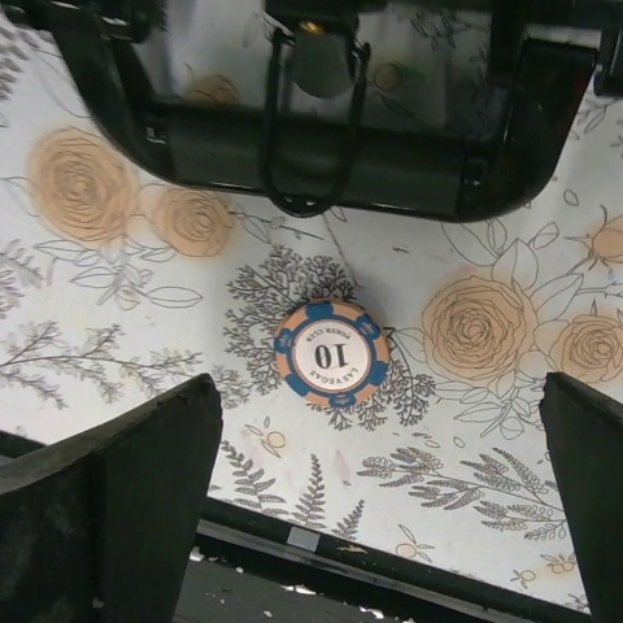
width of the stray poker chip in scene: 40 millimeters
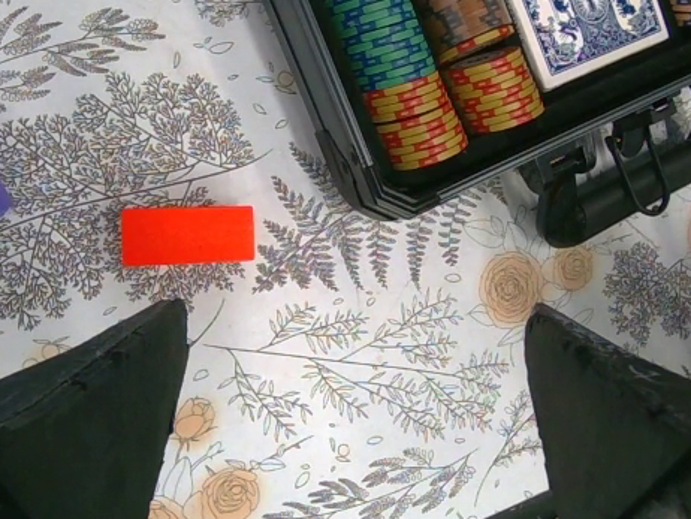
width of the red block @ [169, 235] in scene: 23 millimeters
